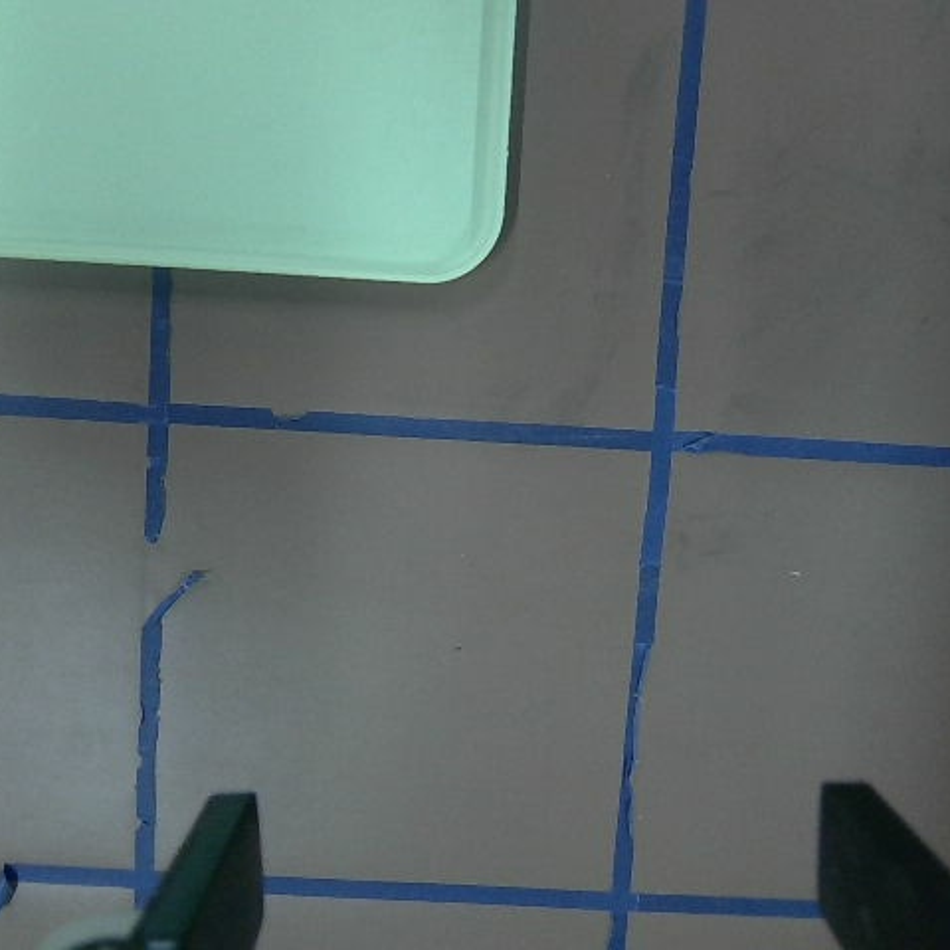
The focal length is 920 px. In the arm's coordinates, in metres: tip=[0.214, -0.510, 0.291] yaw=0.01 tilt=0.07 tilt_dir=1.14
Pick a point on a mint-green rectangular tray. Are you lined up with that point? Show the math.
Mint-green rectangular tray: at (163, 121)
Going straight down, the gripper lands at: (478, 572)
Gap right in the picture ≈ -0.139 m
Gap up in the picture ≈ 0.214 m
Picture right, in the arm's axes = (cos(yaw), sin(yaw)) = (cos(0.01), sin(0.01)) = (1.000, 0.010)
Picture up, in the arm's axes = (-sin(yaw), cos(yaw)) = (-0.010, 1.000)
Move = gap right × picture right + gap up × picture up = -0.139 × (1.000, 0.010) + 0.214 × (-0.010, 1.000) = (-0.141, 0.213) m
Goal = tip + move = (0.214, -0.510) + (-0.141, 0.213) = (0.073, -0.297) m
Distance to move = √((-0.141)² + 0.213²) = 0.255 m
Lined up (within 0.02 m)? 0.255 ≥ 0.02, so no
